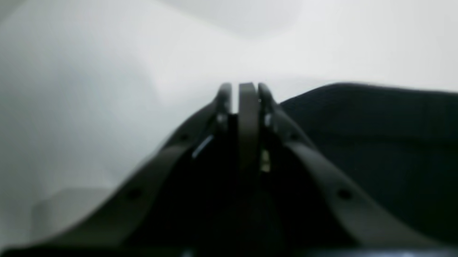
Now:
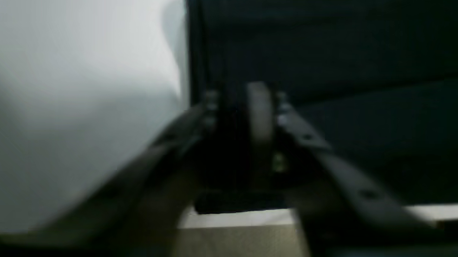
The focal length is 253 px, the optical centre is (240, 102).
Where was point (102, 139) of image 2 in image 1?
out of view
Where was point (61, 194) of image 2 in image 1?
out of view
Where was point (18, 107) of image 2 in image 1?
out of view
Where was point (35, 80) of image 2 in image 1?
out of view
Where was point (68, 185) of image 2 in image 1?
out of view
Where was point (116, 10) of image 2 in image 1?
out of view
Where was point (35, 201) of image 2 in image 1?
out of view
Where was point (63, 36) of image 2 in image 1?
out of view
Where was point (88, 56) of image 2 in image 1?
out of view
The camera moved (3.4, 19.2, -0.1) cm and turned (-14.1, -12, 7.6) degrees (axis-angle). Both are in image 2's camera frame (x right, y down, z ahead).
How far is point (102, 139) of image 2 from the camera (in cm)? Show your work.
Same point in image 1: out of view, so can't triangulate
Depth ≈ 19.3 cm
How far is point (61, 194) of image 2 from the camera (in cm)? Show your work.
Same point in image 1: out of view, so can't triangulate
Depth ≈ 19.9 cm
